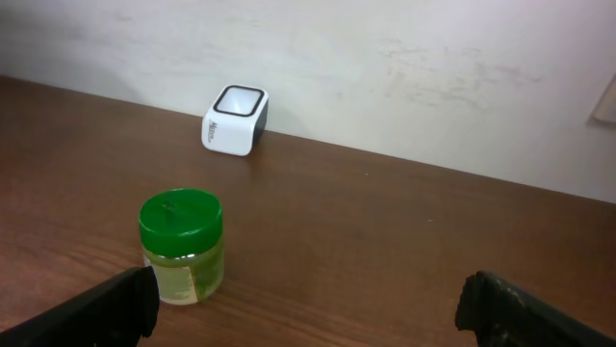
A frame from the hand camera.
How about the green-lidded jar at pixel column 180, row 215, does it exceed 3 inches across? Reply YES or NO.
NO

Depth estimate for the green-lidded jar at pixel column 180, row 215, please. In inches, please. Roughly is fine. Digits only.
10

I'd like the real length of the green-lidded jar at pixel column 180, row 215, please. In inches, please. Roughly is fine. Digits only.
4

